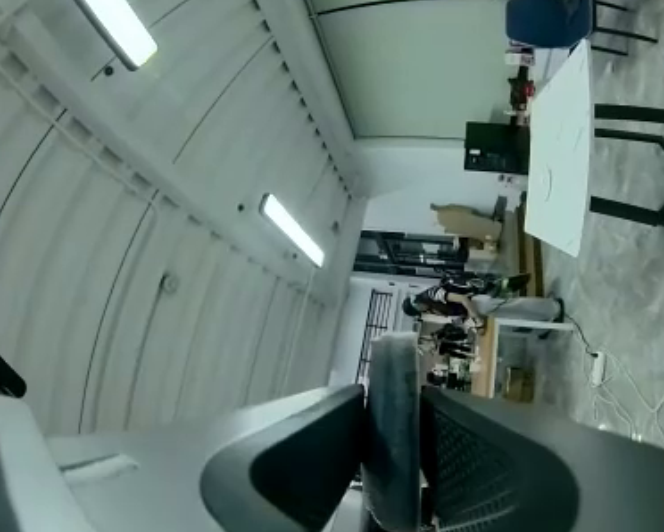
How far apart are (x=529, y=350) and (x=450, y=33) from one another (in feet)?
12.42

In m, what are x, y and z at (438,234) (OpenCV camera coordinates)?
(2.182, -0.654, 5.262)

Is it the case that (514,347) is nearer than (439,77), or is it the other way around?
(439,77)

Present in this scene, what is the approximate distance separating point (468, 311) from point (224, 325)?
2185 millimetres

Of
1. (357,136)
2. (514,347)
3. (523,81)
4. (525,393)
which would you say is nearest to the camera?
(523,81)

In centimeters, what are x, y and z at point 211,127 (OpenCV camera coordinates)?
(-97.8, -105.3, 197.0)

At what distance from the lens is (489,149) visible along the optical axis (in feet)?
7.58

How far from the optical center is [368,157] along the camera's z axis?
380.3cm

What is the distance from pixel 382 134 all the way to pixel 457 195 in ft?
5.17

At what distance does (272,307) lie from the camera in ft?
9.79

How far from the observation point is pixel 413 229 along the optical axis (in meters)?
5.39

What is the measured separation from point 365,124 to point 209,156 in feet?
7.50

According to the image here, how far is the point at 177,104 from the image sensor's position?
1.66 m

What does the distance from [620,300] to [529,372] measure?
6.182ft

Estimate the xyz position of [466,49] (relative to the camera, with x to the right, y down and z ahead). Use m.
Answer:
(1.249, -2.232, 2.037)

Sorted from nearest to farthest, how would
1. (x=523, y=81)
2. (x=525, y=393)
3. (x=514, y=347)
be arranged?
1. (x=523, y=81)
2. (x=525, y=393)
3. (x=514, y=347)

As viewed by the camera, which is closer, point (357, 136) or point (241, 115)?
point (241, 115)

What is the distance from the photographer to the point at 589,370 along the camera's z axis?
1.35 m

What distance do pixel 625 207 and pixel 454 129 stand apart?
2.91 meters

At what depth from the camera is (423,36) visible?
6.881 feet

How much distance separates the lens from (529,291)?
2684 mm

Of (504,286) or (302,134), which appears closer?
(504,286)

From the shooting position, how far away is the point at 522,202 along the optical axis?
132.36 inches
